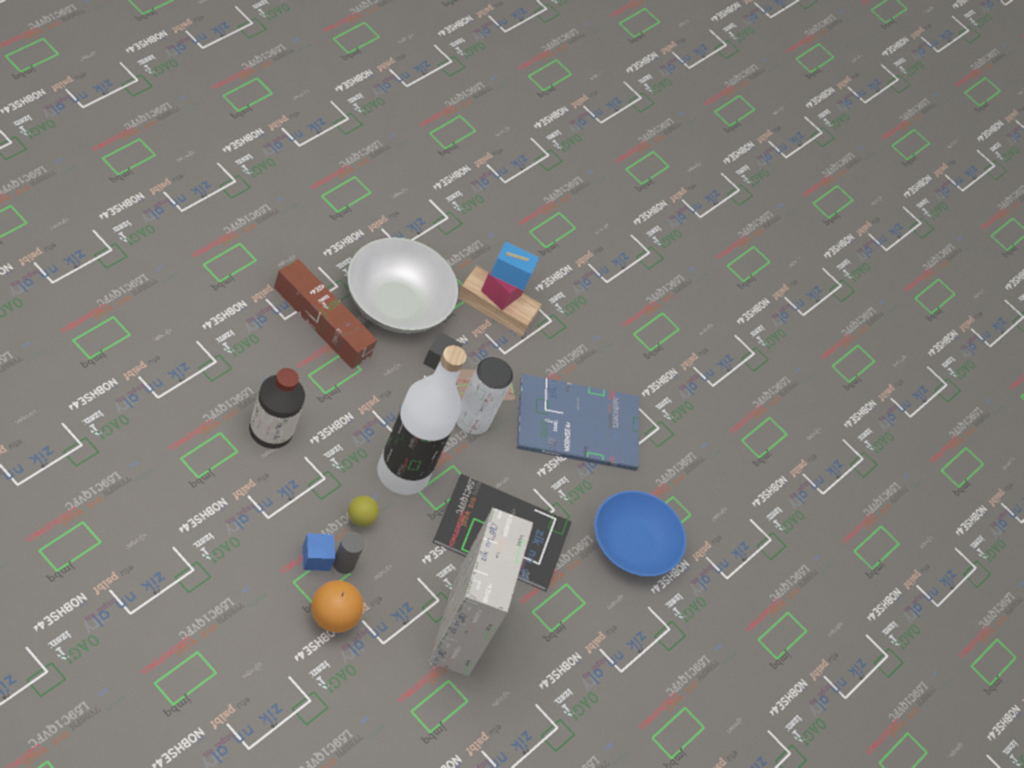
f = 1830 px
(1) Tell me the distance between the book at [474, 512] and the bottle at [277, 409].
Solution: around 0.32 meters
(2) What's the distance from my viewpoint to the can at [484, 395]?
Solution: around 2.56 meters
(3) In terms of distance from the camera, does the bottle at [277, 409] exceed the surface at [68, 13]? (yes/no)
Solution: no
(4) Tell me the distance from the viewpoint to the bowl at [640, 533].
Solution: around 2.63 meters
(5) What's the distance from my viewpoint to the surface at [482, 310]?
Solution: around 2.77 meters
